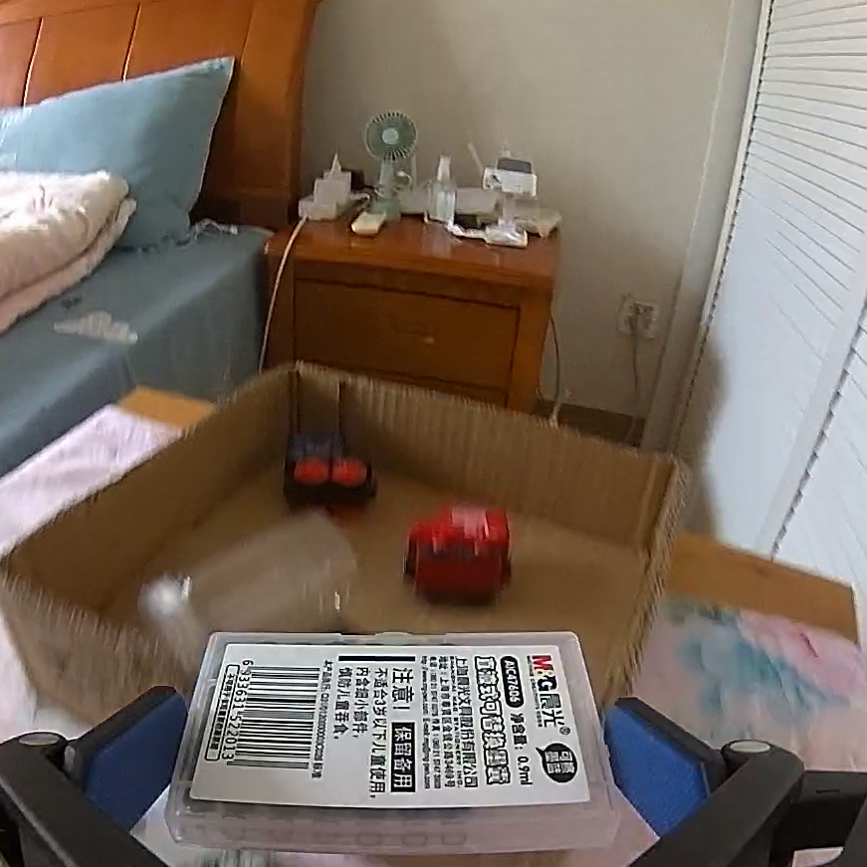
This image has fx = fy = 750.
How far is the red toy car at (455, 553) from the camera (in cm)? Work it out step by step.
Actual size ≈ 5.0 cm
Edges: (407, 553), (509, 553)
Size in the image = 509 - 407 = 102 px
Distance from the camera = focal length · actual size / size in the image = 750 · 5.0 / 102 = 36.8 cm
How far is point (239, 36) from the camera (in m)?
1.130
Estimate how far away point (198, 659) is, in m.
0.281
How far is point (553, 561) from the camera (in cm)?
40.6
